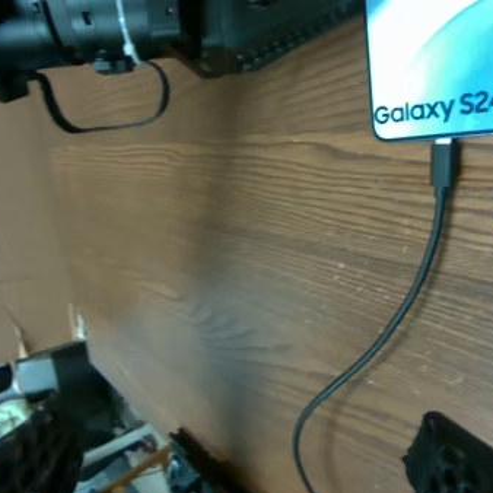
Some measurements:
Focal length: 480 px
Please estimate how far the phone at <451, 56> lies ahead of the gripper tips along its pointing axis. Approximately 15.5 centimetres.
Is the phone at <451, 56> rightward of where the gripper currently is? yes
